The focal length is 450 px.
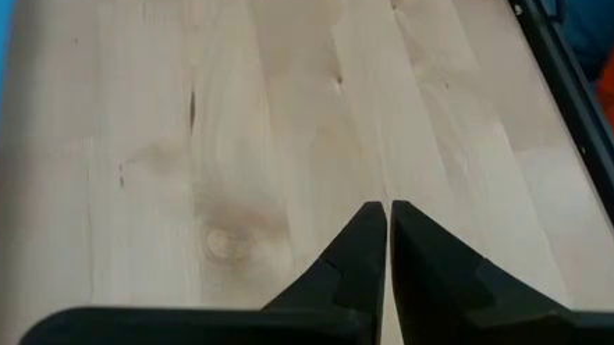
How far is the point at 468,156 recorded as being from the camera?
0.276 meters

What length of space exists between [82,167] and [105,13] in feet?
0.351

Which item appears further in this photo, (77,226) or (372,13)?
(372,13)

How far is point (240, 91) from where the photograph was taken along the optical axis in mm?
276

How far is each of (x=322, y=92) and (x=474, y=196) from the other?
0.113 m

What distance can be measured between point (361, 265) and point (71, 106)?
0.240 metres

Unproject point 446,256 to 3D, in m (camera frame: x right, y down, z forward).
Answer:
(0.023, 0.014, 0.075)

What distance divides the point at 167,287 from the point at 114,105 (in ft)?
0.358

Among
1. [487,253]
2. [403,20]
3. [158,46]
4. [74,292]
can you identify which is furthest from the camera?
[403,20]

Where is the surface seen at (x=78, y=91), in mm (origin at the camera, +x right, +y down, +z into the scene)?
(-130, -47, 264)

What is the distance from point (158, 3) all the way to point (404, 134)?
18.2 cm

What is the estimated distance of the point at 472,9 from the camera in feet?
1.081

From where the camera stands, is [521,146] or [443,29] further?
[443,29]

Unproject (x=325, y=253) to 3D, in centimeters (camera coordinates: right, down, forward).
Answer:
(0.3, 1.3, 7.6)

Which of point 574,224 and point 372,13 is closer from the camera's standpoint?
point 574,224

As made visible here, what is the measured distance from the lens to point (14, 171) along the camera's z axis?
0.793 feet

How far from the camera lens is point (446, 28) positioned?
1.042 feet

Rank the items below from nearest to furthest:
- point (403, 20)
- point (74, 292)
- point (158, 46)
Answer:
point (74, 292), point (158, 46), point (403, 20)

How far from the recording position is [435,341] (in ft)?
0.232

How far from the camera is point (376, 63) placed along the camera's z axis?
0.297 metres

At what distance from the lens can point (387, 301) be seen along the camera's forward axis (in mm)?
237

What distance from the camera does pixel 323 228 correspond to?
24.7 cm

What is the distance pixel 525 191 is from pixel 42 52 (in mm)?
302
